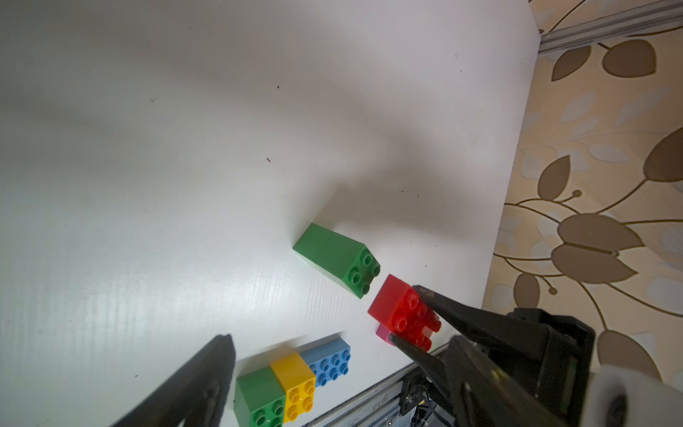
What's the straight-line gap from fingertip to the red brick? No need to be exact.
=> The gap between the jaw tips and the red brick is about 10 cm.
